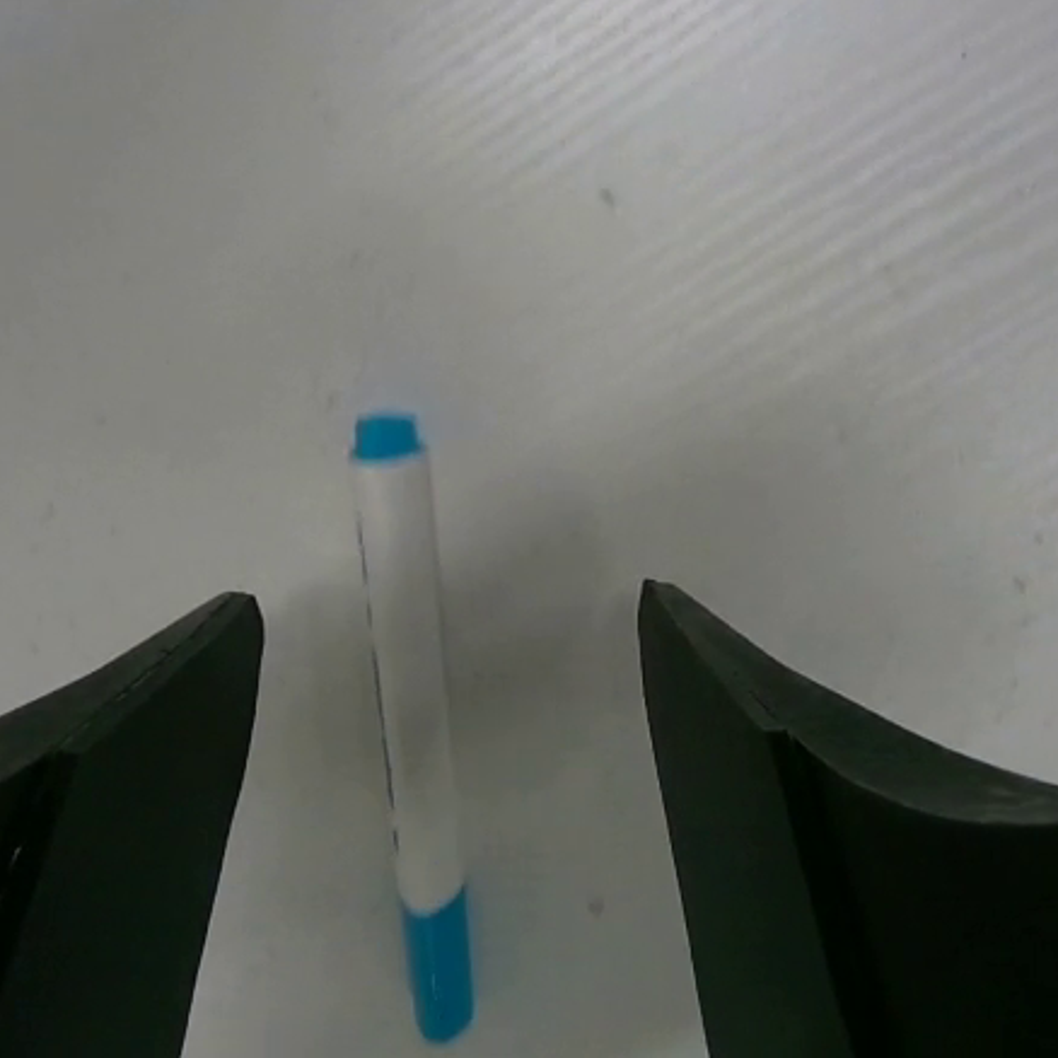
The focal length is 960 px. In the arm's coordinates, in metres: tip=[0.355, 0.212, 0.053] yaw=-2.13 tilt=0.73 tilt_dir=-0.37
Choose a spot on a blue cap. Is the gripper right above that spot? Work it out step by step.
Blue cap: at (433, 936)
Going straight down, the gripper lands at: (477, 569)
Gap right in the picture: about -0.011 m
Gap up in the picture: about -0.077 m
Picture right, in the arm's axes = (cos(yaw), sin(yaw)) = (cos(-2.13), sin(-2.13)) = (-0.531, -0.848)
Picture up, in the arm's axes = (-sin(yaw), cos(yaw)) = (0.848, -0.531)
Move = gap right * picture right + gap up * picture up = -0.011 * (-0.531, -0.848) + (-0.077) * (0.848, -0.531) = (-0.059, 0.050) m
Target = tip + move = (0.355, 0.212) + (-0.059, 0.050) = (0.296, 0.262) m
Length of the move = sqrt((-0.059)^2 + 0.050^2) = 0.077 m
Lined up (within 0.02 m)? 0.077 >= 0.02, so no
